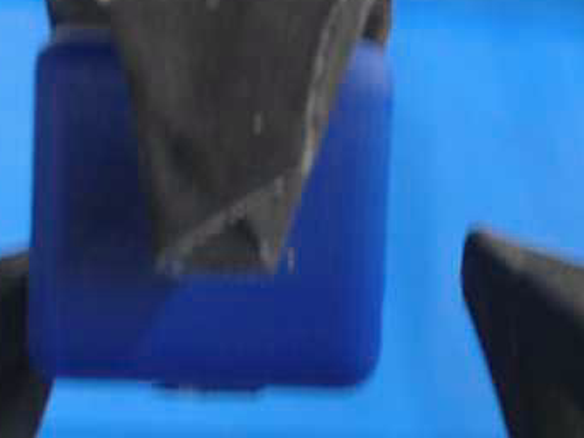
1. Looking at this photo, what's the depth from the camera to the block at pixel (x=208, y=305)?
Approximately 0.112 meters.
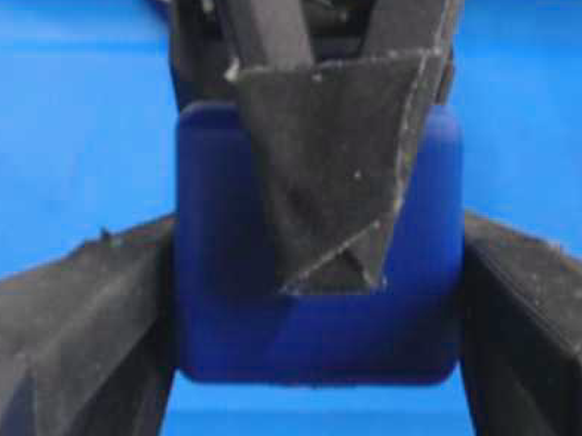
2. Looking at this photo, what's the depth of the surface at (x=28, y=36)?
Approximately 0.624 meters.
